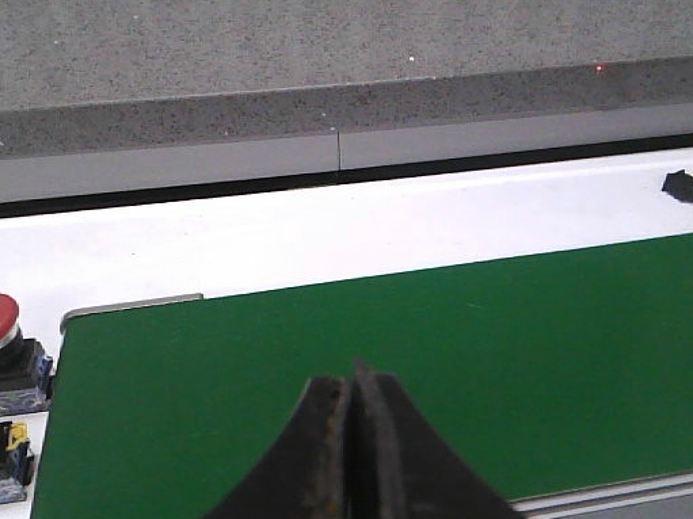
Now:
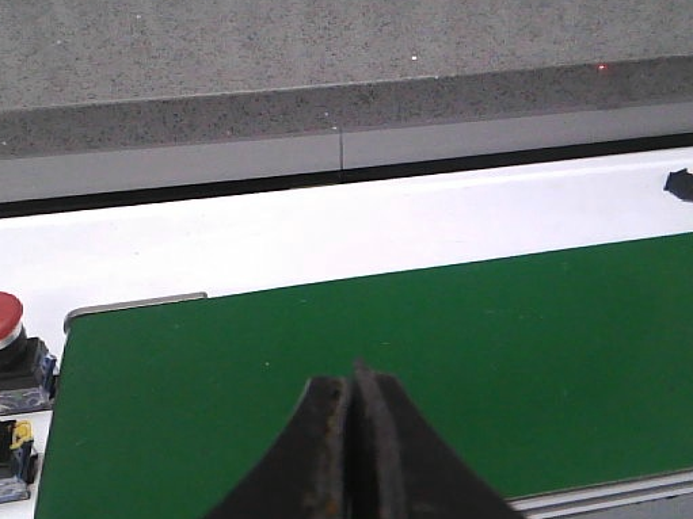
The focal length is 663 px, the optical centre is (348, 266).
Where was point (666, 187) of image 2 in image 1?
[664, 188]
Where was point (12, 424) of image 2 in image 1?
[9, 426]
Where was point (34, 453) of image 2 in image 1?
[30, 454]
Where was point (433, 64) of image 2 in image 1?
[430, 65]
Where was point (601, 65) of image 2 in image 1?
[599, 66]
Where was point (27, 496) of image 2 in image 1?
[24, 498]
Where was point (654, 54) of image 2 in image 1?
[652, 55]
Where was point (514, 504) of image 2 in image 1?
[516, 505]
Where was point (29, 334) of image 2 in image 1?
[25, 335]
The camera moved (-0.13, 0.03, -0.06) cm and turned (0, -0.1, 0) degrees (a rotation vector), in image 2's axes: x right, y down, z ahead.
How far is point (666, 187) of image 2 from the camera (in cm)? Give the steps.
Match in image 1: (664, 188)
Lens distortion: small
With the camera's turn undone = (664, 188) rotated by (0, 0.1, 0) degrees = (665, 188)
Shift in x = 665 − 666 = -1 px, too small to triangulate
Estimated depth ≈ 55.4 cm
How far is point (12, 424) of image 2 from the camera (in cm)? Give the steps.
Match in image 1: (9, 426)
Lens distortion: small
With the camera's turn undone = (9, 426) rotated by (0, 0.1, 0) degrees = (10, 426)
Shift in x = 10 − 12 = -2 px, too small to triangulate
Estimated depth ≈ 36.2 cm
